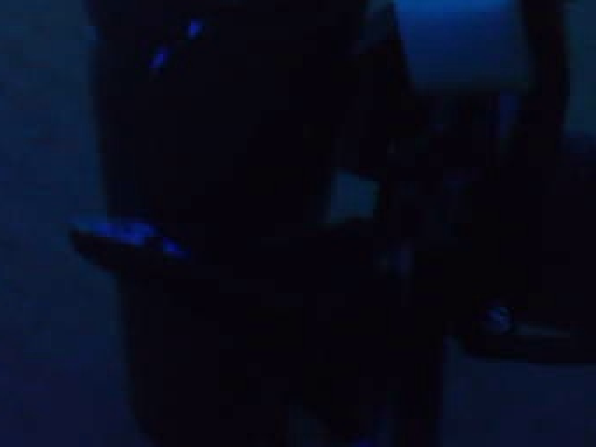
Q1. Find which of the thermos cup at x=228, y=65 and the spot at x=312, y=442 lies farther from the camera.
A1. the spot at x=312, y=442

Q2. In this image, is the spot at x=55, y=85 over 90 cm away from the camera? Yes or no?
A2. no

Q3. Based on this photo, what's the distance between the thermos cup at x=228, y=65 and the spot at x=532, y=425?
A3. approx. 22.3 cm

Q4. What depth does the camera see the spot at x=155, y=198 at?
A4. approx. 19.8 cm

